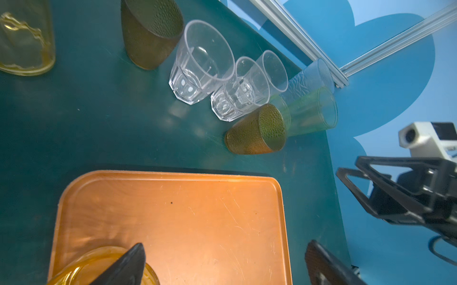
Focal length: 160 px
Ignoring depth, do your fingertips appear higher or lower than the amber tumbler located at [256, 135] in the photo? The fingertips are lower in the photo.
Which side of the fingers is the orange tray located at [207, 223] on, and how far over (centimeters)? 2.7 centimeters left, roughly.
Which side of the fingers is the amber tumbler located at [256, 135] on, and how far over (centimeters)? 5.1 centimeters right, roughly.
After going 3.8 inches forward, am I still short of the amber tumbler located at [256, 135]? yes
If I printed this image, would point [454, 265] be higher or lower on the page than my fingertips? In the image, point [454, 265] appears lower than the fingertips.
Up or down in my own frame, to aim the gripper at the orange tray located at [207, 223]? You'd move down.
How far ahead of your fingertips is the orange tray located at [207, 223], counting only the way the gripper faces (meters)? I'd say 0.126 meters.
